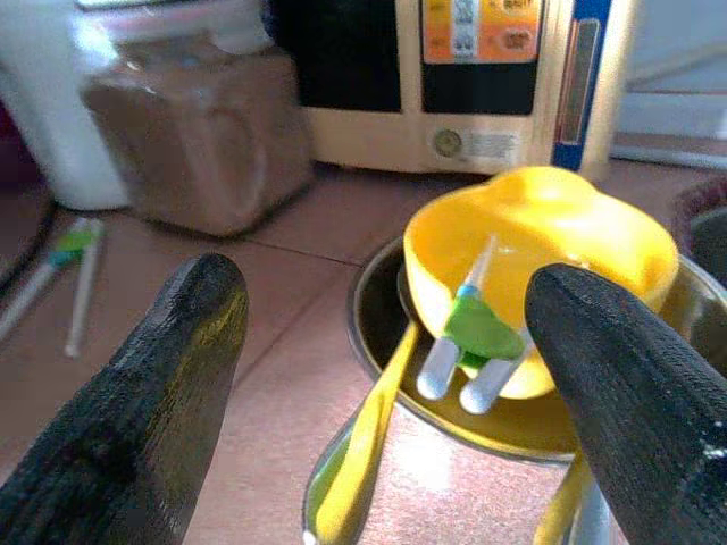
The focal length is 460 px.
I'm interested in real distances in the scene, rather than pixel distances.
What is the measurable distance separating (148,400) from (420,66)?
28.4 centimetres

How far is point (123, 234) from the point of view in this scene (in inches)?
13.78

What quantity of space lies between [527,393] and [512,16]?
0.215m

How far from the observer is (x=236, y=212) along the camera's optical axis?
0.307 meters

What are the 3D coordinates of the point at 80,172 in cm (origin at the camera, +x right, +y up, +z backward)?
(-22.3, 7.8, -35.4)

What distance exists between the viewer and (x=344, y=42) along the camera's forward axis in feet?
1.011

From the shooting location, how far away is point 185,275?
0.088 meters

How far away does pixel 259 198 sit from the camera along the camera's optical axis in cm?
31.6

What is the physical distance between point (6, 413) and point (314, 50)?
28.1 centimetres

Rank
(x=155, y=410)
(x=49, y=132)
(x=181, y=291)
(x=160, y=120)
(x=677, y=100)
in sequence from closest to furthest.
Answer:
(x=155, y=410), (x=181, y=291), (x=160, y=120), (x=49, y=132), (x=677, y=100)

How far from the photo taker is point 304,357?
0.760 ft

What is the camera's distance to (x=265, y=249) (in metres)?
0.316

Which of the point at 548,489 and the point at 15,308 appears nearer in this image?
the point at 548,489

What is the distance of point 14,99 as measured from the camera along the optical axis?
329mm

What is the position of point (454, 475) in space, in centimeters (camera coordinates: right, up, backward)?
(3.3, -7.6, -17.3)

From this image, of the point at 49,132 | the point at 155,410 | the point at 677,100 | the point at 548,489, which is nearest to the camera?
the point at 155,410

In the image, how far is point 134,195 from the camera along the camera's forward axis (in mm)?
327

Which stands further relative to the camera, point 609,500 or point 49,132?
point 49,132

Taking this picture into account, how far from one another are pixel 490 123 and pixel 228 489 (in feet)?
0.840

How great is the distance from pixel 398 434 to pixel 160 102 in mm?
222

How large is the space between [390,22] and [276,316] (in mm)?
195

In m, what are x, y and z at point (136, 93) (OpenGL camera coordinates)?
(-0.134, 0.103, -0.264)
